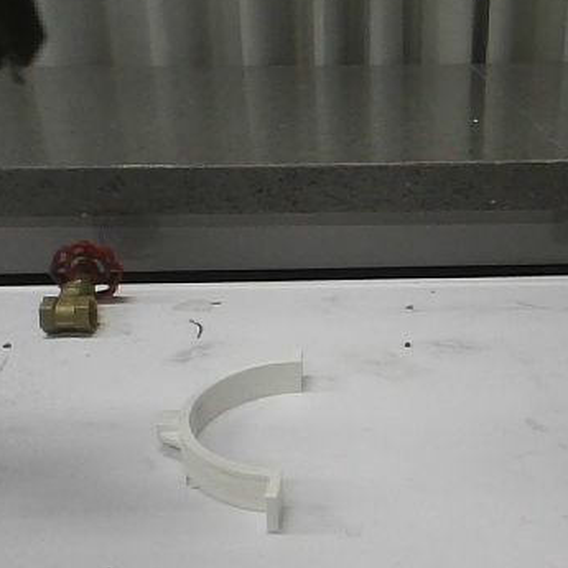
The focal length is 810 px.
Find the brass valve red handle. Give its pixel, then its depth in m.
(84, 270), 0.598 m
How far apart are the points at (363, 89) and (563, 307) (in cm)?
79.1
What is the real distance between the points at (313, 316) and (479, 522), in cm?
26.0
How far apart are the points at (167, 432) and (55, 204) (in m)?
0.288
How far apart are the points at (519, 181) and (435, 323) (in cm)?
13.4
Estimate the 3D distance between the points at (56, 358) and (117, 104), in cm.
90.6
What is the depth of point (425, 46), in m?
1.244
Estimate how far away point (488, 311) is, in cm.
59.7
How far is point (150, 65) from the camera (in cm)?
125.3
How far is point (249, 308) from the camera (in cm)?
61.0
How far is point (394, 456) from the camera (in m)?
0.427
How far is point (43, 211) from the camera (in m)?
0.630
